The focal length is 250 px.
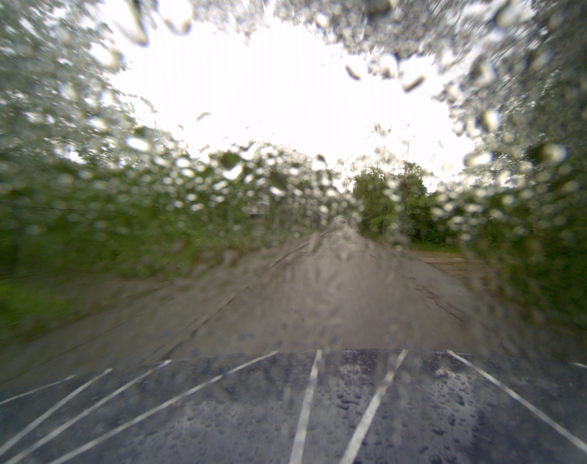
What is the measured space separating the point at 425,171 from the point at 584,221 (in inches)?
769

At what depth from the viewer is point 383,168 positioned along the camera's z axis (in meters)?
21.1

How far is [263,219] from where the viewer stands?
14827 mm

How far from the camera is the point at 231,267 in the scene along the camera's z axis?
344 inches

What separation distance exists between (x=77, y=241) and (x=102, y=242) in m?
0.62

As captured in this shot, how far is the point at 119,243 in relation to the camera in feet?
24.7

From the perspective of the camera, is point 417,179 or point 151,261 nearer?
point 151,261

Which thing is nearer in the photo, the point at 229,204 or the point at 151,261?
the point at 151,261

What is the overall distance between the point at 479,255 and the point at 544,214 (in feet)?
29.1

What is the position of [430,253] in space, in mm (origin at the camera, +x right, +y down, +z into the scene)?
(6915, 1046, 11978)

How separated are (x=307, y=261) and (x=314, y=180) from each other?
80.7ft

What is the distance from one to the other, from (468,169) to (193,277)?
15.5 metres

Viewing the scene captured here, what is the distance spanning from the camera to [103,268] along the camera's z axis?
269 inches

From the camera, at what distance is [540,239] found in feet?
11.8

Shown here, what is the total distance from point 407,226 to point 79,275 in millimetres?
12957

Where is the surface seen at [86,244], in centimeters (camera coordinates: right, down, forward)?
(-525, 30, 717)

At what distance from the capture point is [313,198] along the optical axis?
3415 centimetres

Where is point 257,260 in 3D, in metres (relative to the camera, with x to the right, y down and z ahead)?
(-1.31, 1.06, 9.94)

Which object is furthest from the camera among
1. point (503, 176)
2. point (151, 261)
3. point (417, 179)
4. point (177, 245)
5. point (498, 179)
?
point (417, 179)

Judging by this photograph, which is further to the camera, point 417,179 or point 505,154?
point 417,179

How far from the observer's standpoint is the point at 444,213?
524 inches

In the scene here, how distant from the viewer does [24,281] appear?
582cm

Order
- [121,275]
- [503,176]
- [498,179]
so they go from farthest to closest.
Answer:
1. [498,179]
2. [503,176]
3. [121,275]
